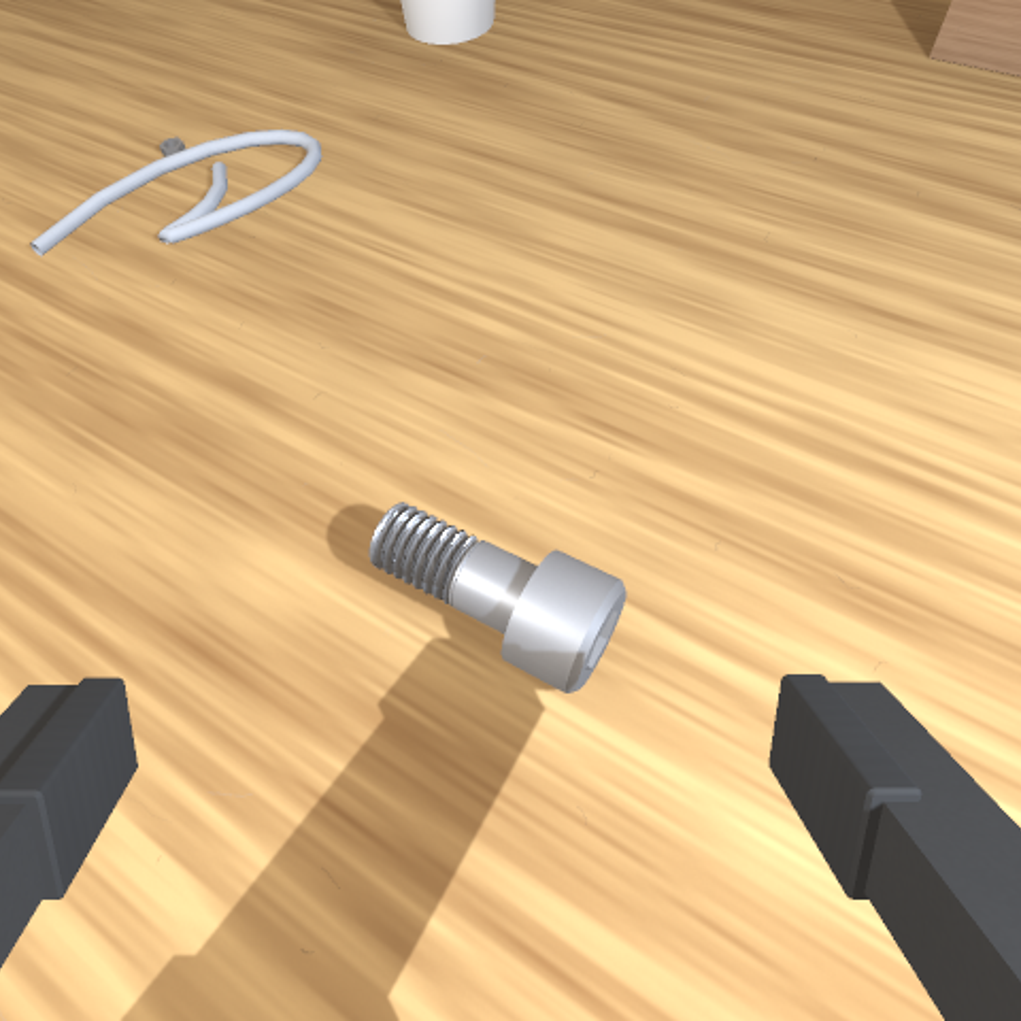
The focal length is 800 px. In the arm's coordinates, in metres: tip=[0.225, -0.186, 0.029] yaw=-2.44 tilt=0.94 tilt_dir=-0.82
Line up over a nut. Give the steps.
Nut: pixel (171, 145)
Going straight down, the gripper lands at: (477, 843)
Gap right in the picture ≈ -0.133 m
Gap up in the picture ≈ 0.303 m
Picture right, in the arm's axes = (cos(yaw), sin(yaw)) = (cos(-2.44), sin(-2.44)) = (-0.764, -0.645)
Picture up, in the arm's axes = (-sin(yaw), cos(yaw)) = (0.645, -0.764)
Move = gap right * picture right + gap up * picture up = -0.133 * (-0.764, -0.645) + 0.303 * (0.645, -0.764) = (0.297, -0.146) m
New position = tip + move = (0.225, -0.186) + (0.297, -0.146) = (0.522, -0.332) m
Distance to move = sqrt(0.297^2 + (-0.146)^2) = 0.331 m
Already lined up (within 0.02 m)? 0.331 >= 0.02, so no
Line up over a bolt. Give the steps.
Bolt: pixel (507, 594)
Going straight down, the gripper lands at: (477, 843)
Gap right in the picture ≈ 0.009 m
Gap up in the picture ≈ 0.053 m
Picture right, in the arm's axes = (cos(yaw), sin(yaw)) = (cos(-2.44), sin(-2.44)) = (-0.764, -0.645)
Picture up, in the arm's axes = (-sin(yaw), cos(yaw)) = (0.645, -0.764)
Move = gap right * picture right + gap up * picture up = 0.009 * (-0.764, -0.645) + 0.053 * (0.645, -0.764) = (0.027, -0.046) m
New position = tip + move = (0.225, -0.186) + (0.027, -0.046) = (0.252, -0.232) m
Distance to move = sqrt(0.027^2 + (-0.046)^2) = 0.053 m
Already lined up (within 0.02 m)? 0.053 >= 0.02, so no
